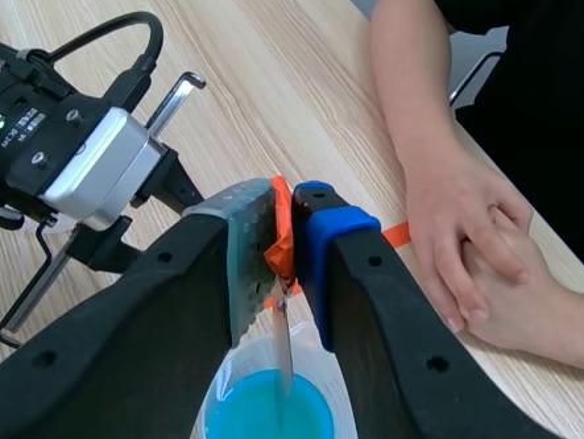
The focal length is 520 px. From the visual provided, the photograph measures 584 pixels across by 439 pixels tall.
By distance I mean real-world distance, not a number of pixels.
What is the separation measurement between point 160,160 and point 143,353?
194 millimetres

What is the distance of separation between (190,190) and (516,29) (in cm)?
44.7

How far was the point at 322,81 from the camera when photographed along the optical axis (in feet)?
1.856

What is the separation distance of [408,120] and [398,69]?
66 mm

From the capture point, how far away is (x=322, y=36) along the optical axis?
0.607 metres

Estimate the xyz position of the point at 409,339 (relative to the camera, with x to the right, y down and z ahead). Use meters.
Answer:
(0.016, 0.016, 0.071)

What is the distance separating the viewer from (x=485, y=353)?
420 mm

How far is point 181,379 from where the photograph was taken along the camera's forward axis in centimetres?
9.1

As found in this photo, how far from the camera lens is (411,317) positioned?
2.95 inches

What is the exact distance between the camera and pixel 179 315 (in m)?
0.087

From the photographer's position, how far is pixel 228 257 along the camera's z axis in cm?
10.3

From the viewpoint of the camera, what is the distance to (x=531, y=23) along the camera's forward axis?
50.8cm

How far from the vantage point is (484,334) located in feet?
1.330

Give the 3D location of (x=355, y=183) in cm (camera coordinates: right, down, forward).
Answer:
(6.2, -3.5, 49.6)

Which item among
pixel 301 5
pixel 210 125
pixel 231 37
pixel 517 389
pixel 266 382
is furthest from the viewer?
pixel 301 5

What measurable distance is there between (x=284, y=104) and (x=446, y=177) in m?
0.194

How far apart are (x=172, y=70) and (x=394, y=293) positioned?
51.4cm

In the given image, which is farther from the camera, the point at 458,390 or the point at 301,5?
the point at 301,5

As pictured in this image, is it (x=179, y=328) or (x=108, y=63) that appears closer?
(x=179, y=328)

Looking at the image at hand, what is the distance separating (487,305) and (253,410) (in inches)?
7.40

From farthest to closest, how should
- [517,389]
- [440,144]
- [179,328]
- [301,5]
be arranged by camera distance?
[301,5], [440,144], [517,389], [179,328]

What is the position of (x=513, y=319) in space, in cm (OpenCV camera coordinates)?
(17.2, 7.8, 39.3)
